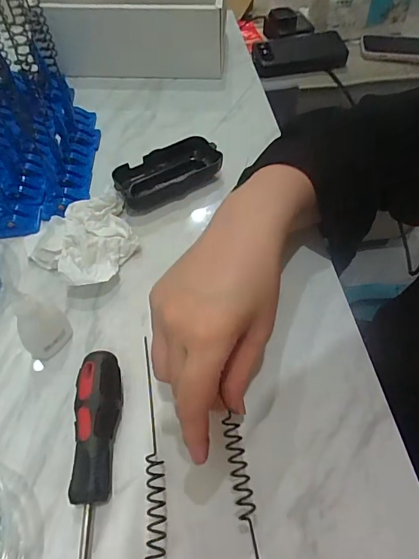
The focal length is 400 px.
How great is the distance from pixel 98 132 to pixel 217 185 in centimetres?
16.3

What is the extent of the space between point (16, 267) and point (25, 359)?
99mm

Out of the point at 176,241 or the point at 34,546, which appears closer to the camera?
the point at 34,546

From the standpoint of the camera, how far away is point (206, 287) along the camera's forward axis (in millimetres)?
236

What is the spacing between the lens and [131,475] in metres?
0.27

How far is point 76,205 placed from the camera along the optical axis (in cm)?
37.4

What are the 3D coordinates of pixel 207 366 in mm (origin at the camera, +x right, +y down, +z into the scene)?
(-1, 48, 224)

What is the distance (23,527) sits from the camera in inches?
10.21

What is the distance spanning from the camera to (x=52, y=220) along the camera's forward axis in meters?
0.39

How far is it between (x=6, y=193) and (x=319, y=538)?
399 millimetres

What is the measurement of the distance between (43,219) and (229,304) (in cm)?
25.6

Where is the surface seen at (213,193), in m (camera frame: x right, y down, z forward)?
(0.004, -0.089, 0.414)

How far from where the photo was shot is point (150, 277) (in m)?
0.36

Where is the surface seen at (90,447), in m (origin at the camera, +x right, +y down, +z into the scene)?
(-0.076, 0.106, 0.261)

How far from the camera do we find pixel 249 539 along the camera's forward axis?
0.25 metres

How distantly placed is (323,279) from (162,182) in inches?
7.73

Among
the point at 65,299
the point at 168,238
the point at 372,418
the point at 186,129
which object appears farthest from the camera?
the point at 186,129

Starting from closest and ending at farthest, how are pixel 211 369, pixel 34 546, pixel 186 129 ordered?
pixel 211 369 < pixel 34 546 < pixel 186 129

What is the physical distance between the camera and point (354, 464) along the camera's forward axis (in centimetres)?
27.1

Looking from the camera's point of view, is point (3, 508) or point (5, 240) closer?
point (3, 508)

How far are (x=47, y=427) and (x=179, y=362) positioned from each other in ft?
0.42

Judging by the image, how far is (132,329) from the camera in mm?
332

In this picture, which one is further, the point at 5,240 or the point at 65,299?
the point at 5,240
